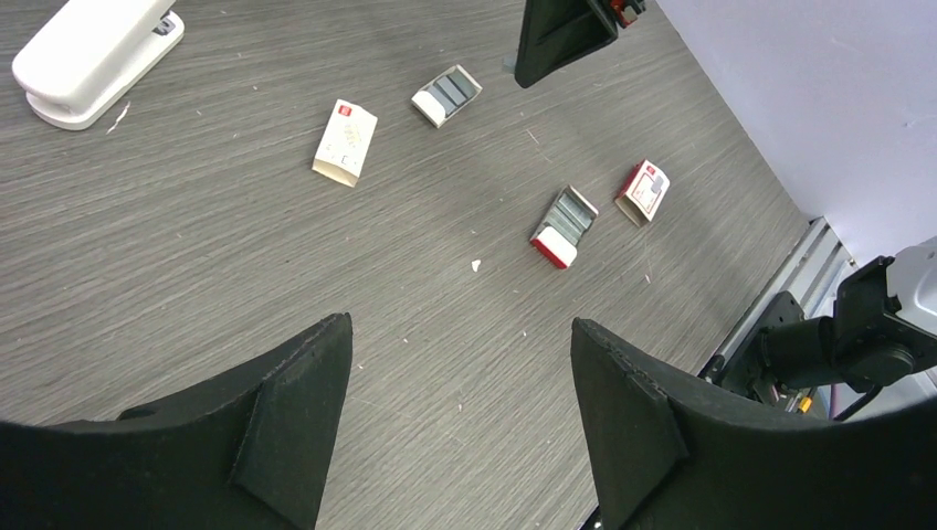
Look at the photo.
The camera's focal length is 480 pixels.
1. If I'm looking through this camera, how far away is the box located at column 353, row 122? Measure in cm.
33
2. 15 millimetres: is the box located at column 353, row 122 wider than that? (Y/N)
Y
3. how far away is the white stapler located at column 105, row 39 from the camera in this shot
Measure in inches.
10
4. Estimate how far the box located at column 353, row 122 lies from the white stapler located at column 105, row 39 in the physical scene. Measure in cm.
14
